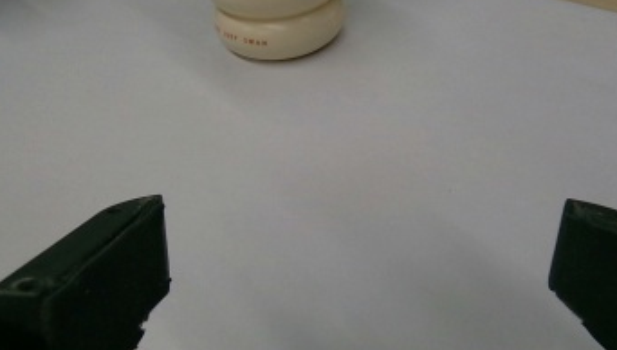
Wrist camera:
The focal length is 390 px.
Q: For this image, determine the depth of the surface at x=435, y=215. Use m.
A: 0.192
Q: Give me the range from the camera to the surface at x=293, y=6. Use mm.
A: 264
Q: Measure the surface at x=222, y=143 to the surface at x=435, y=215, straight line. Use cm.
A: 13.2
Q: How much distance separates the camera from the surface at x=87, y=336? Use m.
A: 0.063
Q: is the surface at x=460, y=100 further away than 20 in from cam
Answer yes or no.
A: no
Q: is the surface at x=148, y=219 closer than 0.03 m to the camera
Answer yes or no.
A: no
